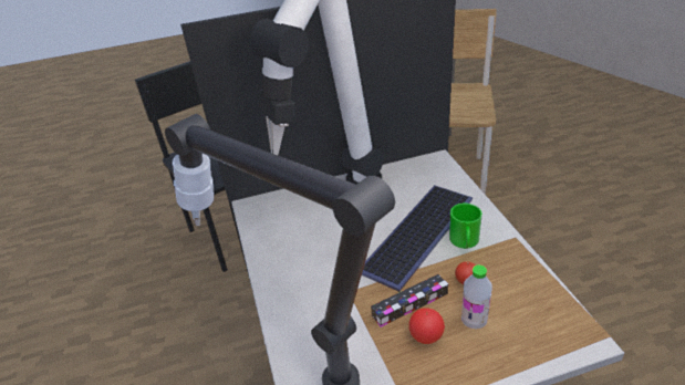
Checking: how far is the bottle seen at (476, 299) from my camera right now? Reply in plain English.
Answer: The depth of the bottle seen at (476, 299) is 1.18 metres.
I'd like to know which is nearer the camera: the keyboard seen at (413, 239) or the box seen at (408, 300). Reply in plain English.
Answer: Of the keyboard seen at (413, 239) and the box seen at (408, 300), the lower depth value goes to the box.
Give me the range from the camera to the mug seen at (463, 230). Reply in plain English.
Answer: Along the camera's viewing axis, the mug seen at (463, 230) is 1.41 metres out.
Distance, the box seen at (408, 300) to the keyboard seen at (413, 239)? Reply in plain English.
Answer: The real-world distance between the box seen at (408, 300) and the keyboard seen at (413, 239) is approximately 0.24 metres.
